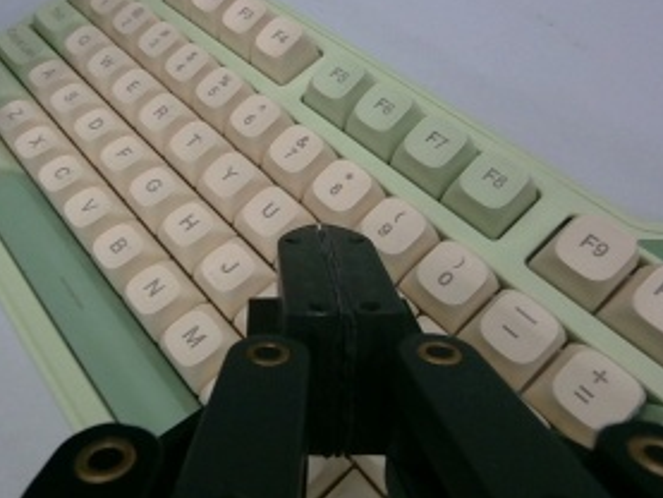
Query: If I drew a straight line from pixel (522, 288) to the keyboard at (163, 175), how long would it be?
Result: 105mm
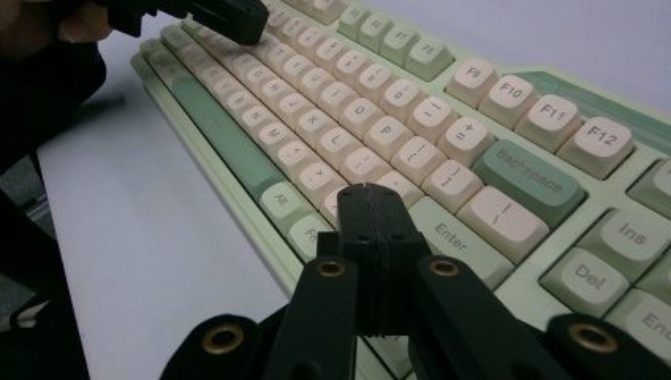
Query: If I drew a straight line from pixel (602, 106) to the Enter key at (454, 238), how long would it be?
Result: 85mm
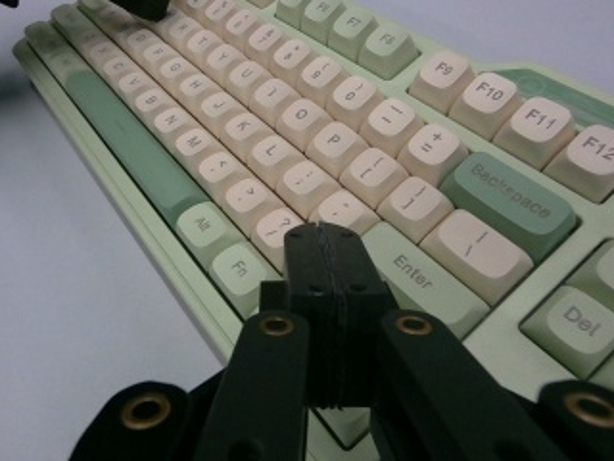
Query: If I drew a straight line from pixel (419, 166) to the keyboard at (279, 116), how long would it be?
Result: 60mm
